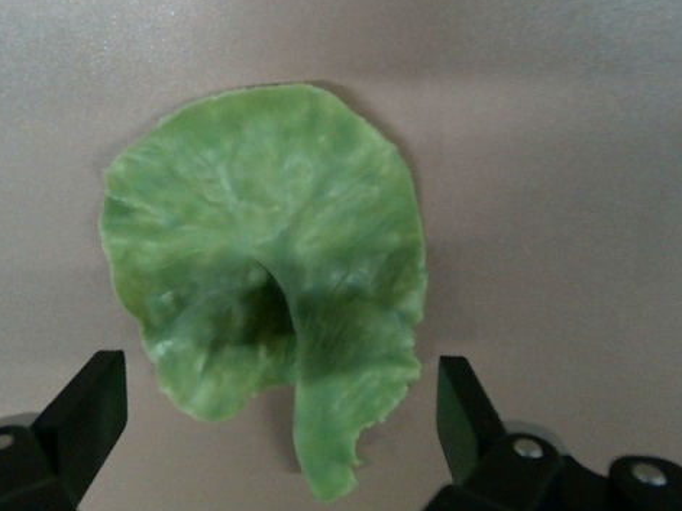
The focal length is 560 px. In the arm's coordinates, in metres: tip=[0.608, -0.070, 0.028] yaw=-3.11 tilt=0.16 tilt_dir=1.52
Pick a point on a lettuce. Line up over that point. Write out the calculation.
Lettuce: at (271, 268)
Going straight down, the gripper lands at: (288, 331)
Gap right in the picture ~ -0.005 m
Gap up in the picture ~ 0.025 m
Picture right, in the arm's axes = (cos(yaw), sin(yaw)) = (cos(-3.11), sin(-3.11)) = (-1.000, -0.032)
Picture up, in the arm's axes = (-sin(yaw), cos(yaw)) = (0.032, -1.000)
Move = gap right * picture right + gap up * picture up = -0.005 * (-1.000, -0.032) + 0.025 * (0.032, -1.000) = (0.006, -0.025) m
New position = tip + move = (0.608, -0.070) + (0.006, -0.025) = (0.614, -0.095) m
Length of the move = sqrt(0.006**2 + (-0.025)**2) = 0.026 m
Lined up before the move (within 0.02 m)? 0.026 >= 0.02, so no
